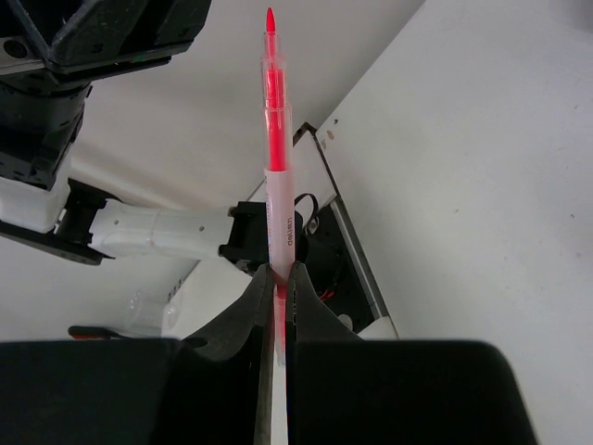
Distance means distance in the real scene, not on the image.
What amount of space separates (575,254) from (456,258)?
0.10 metres

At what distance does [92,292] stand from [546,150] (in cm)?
96.9

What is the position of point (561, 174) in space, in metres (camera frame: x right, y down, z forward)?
(0.212, -0.040, 0.291)

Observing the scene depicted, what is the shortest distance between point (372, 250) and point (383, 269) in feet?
0.10

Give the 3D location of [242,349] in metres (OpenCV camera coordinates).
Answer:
(-0.010, 0.022, 0.065)

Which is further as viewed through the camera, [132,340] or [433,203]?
[433,203]

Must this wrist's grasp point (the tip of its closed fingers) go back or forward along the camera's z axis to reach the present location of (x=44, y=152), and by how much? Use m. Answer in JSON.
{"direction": "forward", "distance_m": 0.085}

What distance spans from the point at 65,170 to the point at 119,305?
771mm

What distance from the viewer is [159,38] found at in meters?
0.13

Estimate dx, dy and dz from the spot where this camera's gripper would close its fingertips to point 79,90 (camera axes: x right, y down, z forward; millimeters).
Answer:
(-110, -90, 42)

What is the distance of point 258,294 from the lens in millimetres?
106

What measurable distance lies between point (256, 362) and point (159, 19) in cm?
11.4

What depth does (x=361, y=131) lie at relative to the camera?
1.754 ft

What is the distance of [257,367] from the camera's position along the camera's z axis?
61 millimetres

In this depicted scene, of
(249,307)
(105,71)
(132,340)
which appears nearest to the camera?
(132,340)

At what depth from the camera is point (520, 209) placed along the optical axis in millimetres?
308

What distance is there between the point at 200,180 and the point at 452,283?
53.1cm

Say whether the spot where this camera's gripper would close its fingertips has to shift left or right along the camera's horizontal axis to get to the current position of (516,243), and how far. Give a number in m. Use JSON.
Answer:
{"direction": "right", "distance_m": 0.186}

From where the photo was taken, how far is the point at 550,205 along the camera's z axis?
0.950 feet

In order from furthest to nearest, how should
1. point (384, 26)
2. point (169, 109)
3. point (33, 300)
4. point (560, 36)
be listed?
point (33, 300)
point (169, 109)
point (384, 26)
point (560, 36)

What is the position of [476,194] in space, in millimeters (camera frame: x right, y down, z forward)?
(170, -29, 347)

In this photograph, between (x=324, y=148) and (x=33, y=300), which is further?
(x=33, y=300)

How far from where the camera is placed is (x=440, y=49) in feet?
1.52

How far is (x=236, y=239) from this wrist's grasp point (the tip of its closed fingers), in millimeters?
245

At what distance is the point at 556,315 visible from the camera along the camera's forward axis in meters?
0.26

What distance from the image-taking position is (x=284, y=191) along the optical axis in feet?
0.39

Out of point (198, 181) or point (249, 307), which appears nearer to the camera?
point (249, 307)
